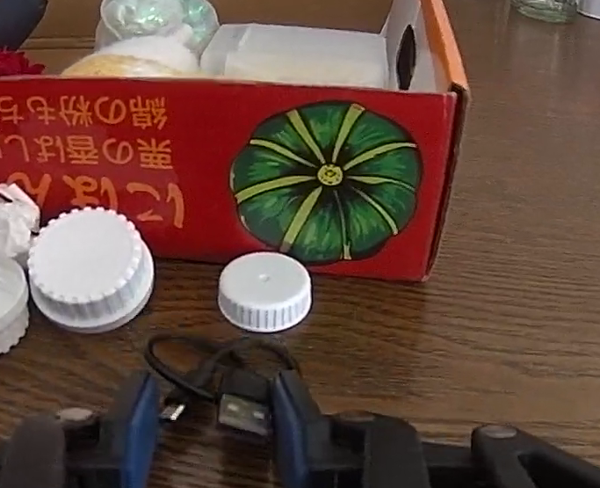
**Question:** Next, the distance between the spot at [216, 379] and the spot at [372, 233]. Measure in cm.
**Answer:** 6.9

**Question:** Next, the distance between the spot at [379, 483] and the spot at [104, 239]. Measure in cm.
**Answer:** 14.7

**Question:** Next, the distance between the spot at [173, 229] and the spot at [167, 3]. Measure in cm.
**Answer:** 15.6

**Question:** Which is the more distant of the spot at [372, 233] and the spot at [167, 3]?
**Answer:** spot at [167, 3]

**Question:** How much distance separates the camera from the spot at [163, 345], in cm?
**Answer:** 19.8

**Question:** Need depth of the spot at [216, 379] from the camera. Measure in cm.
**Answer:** 18.5

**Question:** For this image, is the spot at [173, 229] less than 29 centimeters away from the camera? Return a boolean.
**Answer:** True

